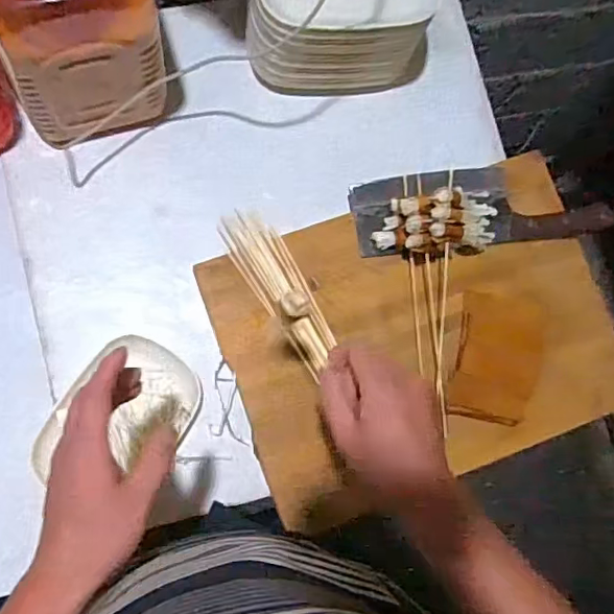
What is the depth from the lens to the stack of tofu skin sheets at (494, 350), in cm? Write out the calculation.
Opposite edges: (508, 292), (486, 421)
True size parallel to the image plane ≈ 14.8 cm
Size in pixels = √((508 - 486)² + (421 - 292)²) = 131 px
Focal length ≈ 590 px
Distance from the camera = focal length × true size / size in pixels = 590 × 14.8 / 131 = 66.7 cm
